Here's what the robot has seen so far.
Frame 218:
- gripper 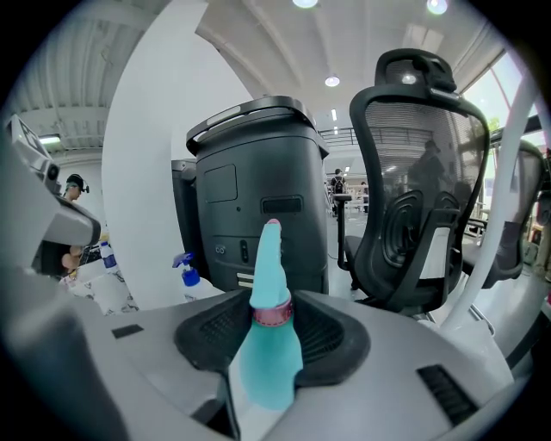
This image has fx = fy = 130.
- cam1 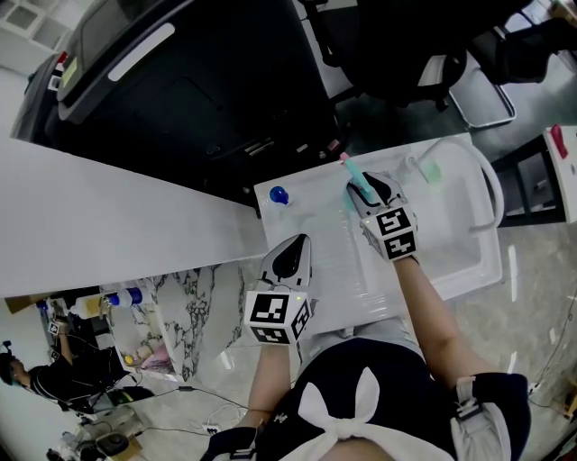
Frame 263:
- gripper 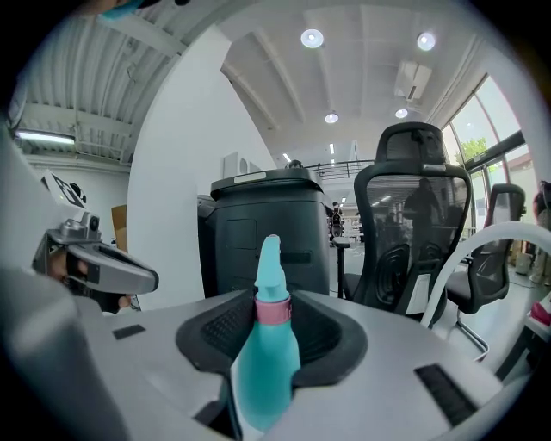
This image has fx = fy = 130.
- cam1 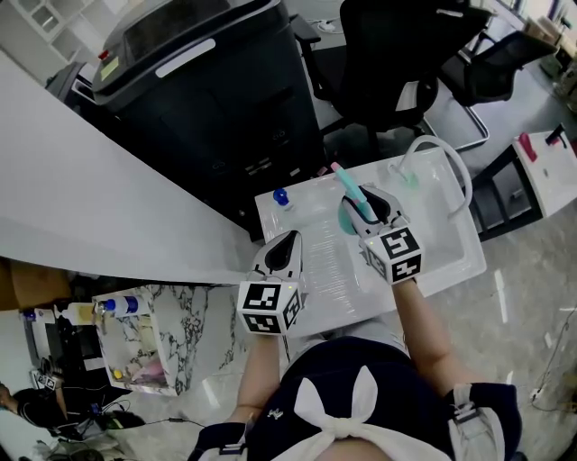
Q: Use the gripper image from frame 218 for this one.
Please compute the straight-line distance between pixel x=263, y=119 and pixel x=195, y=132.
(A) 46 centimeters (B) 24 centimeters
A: B
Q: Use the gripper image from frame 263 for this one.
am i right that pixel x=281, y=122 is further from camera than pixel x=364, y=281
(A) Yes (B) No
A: A
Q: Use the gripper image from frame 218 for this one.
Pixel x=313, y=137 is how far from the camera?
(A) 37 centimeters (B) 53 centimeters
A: A
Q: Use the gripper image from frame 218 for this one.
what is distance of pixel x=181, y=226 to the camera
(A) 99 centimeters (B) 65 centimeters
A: B
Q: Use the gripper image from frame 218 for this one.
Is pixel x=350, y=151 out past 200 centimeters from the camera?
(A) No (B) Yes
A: B
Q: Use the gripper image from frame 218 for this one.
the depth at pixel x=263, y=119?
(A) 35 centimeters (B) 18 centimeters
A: A
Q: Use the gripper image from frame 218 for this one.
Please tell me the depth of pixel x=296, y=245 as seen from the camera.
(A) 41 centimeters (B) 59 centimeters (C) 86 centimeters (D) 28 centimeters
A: A
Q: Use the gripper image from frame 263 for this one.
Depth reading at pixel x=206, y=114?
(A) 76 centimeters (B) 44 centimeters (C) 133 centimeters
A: C
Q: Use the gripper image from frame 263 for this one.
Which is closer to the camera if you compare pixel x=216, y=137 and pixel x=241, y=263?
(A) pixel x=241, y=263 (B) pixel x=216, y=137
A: A
